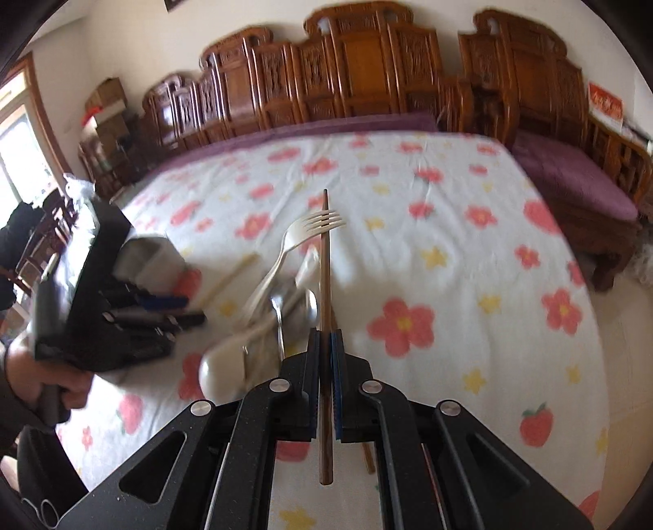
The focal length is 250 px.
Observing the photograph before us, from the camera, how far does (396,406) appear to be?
0.07 meters

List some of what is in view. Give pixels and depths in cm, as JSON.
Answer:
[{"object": "dark brown chopstick", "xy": [325, 261], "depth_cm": 15.9}]

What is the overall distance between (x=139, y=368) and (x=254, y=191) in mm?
336

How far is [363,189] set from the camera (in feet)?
1.13

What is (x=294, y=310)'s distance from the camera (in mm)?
224

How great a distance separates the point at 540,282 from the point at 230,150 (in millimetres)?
1270

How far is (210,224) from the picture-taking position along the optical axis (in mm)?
371

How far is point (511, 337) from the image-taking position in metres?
0.16

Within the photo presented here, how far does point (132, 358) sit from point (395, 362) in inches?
7.73

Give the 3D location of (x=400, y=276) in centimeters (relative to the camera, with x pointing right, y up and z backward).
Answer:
(7.1, -0.1, -23.1)

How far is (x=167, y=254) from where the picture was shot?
273mm

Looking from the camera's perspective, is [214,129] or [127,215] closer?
[127,215]

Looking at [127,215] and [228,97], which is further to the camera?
[228,97]

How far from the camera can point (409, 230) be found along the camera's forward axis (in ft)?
0.88

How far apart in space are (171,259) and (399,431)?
1.039 feet

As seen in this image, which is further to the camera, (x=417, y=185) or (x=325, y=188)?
(x=325, y=188)

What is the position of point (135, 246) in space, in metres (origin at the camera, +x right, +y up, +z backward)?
(-0.299, 0.045, -0.313)

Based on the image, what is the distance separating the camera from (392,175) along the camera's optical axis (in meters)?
0.36
